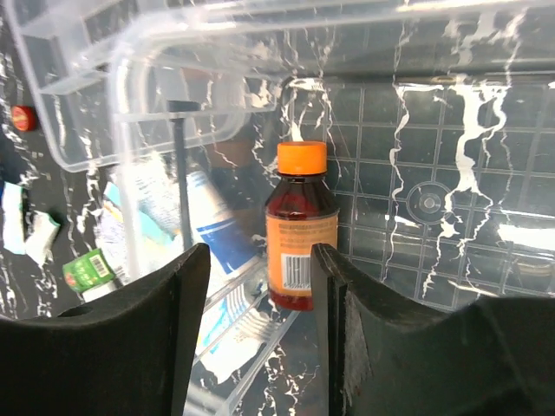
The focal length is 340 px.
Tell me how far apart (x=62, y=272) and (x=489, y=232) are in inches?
17.27

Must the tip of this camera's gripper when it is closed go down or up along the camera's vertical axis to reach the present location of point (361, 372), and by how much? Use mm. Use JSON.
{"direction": "down", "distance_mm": 17}

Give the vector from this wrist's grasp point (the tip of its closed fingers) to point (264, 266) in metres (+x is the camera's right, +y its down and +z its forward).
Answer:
(-0.002, 0.024, 0.100)

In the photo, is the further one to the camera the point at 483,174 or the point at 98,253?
the point at 98,253

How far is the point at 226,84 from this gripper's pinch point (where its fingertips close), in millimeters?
86

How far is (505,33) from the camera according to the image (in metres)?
0.162

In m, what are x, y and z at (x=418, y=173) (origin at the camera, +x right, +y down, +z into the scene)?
(0.081, -0.022, 0.196)

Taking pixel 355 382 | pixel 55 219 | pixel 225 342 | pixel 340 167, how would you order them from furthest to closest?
1. pixel 55 219
2. pixel 225 342
3. pixel 340 167
4. pixel 355 382

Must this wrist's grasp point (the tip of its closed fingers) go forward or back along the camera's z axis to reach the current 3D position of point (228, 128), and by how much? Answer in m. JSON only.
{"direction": "forward", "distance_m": 0.064}

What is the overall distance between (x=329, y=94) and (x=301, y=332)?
0.578 ft

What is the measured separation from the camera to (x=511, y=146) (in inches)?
6.81

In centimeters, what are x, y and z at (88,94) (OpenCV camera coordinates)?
(-16.8, -10.4, 30.1)

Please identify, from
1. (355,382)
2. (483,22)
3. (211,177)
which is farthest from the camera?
(211,177)

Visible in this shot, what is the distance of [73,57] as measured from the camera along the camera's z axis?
0.293m

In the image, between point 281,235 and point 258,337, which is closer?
point 281,235

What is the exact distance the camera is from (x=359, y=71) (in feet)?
0.643

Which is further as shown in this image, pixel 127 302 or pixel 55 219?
pixel 55 219

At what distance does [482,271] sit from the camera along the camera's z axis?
19.5cm

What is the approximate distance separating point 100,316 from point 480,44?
198 mm

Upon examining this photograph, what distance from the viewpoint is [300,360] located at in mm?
274

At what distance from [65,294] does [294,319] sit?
313mm

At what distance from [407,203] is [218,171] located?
137mm

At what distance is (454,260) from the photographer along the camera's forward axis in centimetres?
20.0

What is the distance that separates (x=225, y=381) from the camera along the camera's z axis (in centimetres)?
32.2

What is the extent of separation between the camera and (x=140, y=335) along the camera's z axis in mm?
69

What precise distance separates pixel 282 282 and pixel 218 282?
0.076m

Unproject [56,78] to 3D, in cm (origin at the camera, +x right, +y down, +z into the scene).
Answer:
(-20.0, -12.0, 30.4)
